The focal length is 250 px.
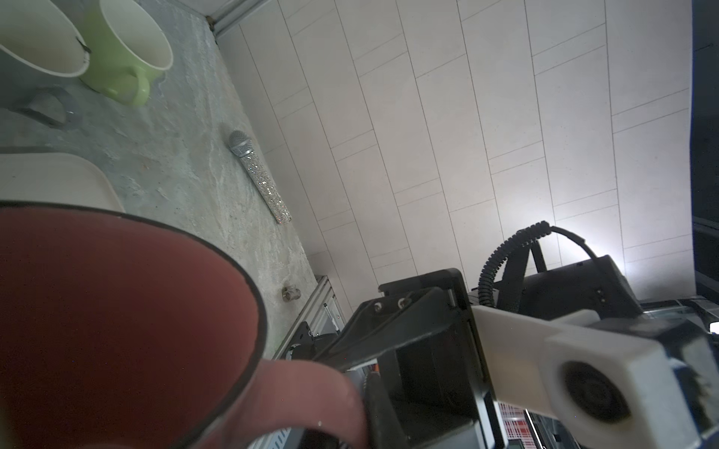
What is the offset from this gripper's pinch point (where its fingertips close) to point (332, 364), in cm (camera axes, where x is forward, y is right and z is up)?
(2.1, -0.6, -0.3)

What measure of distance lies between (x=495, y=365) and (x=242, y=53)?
0.854 metres

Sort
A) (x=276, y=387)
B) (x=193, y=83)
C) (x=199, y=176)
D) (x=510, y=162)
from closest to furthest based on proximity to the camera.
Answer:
(x=276, y=387) → (x=199, y=176) → (x=193, y=83) → (x=510, y=162)

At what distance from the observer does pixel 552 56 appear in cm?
55.7

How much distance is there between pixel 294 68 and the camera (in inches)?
26.53

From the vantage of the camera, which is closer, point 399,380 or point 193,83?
point 399,380

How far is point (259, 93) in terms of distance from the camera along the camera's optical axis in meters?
0.714

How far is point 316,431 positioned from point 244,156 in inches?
23.78

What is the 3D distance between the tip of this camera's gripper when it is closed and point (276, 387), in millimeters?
35

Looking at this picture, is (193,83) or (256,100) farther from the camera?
(256,100)

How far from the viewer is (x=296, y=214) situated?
0.815 m

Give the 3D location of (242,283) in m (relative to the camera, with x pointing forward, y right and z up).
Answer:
(0.087, -0.036, -0.014)

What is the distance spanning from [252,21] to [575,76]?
78.4cm

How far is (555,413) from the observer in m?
0.105

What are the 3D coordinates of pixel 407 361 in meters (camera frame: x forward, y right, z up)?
(0.168, 0.041, -0.077)

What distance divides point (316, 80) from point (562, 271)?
2.257 ft

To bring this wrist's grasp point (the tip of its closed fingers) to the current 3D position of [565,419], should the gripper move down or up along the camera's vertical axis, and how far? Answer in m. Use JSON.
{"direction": "down", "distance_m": 0.018}

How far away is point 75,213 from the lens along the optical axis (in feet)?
0.263

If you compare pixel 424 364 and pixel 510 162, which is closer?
pixel 424 364

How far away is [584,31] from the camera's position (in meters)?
0.534

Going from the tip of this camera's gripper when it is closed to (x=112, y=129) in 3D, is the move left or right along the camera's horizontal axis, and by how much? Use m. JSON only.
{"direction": "left", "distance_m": 0.337}

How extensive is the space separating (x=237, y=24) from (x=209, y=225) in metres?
0.542

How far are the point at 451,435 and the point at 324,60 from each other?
75.3 cm

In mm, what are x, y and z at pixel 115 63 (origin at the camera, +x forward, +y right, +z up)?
(312, -288, 205)

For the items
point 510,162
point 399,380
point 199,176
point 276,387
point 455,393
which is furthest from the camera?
point 510,162

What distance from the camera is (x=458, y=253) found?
743mm

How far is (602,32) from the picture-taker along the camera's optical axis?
1.735ft
